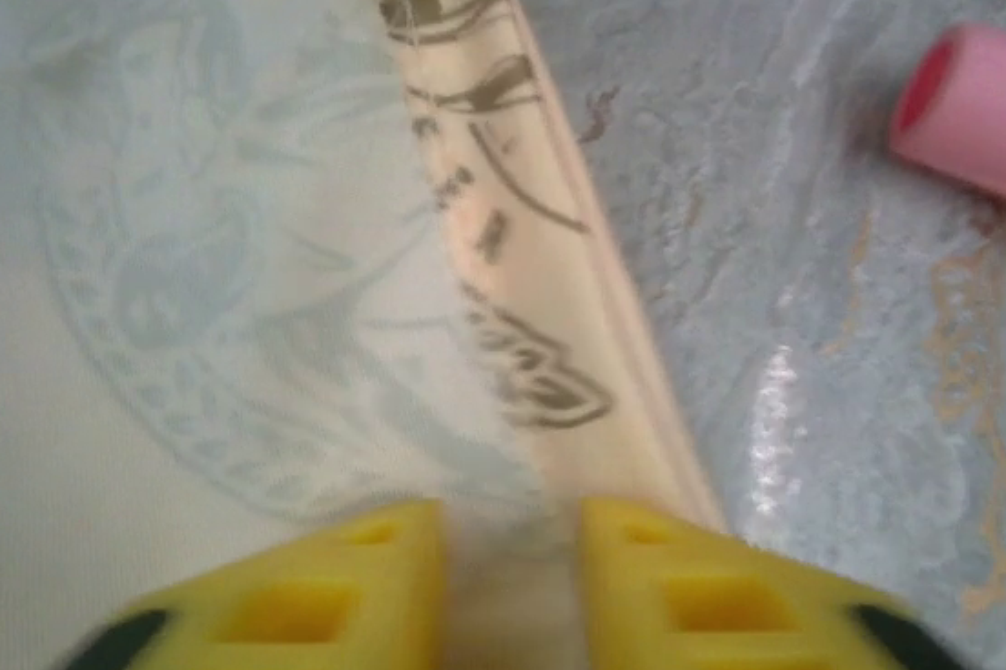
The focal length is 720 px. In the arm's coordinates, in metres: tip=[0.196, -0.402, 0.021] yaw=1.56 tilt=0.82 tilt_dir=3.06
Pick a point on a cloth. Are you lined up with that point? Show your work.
Cloth: pixel (232, 253)
Going straight down, the gripper lands at: (504, 541)
Offset right in the picture ≈ -0.040 m
Offset up in the picture ≈ 0.040 m
Picture right, in the arm's axes = (cos(yaw), sin(yaw)) = (cos(1.56), sin(1.56)) = (0.011, 1.000)
Picture up, in the arm's axes = (-sin(yaw), cos(yaw)) = (-1.000, 0.011)
Move = offset right × picture right + offset up × picture up = -0.040 × (0.011, 1.000) + 0.040 × (-1.000, 0.011) = (-0.040, -0.040) m
Target = tip + move = (0.196, -0.402) + (-0.040, -0.040) = (0.156, -0.442) m
Length of the move = √((-0.040)² + (-0.040)²) = 0.057 m
Lined up (within 0.02 m)? 0.057 ≥ 0.02, so no
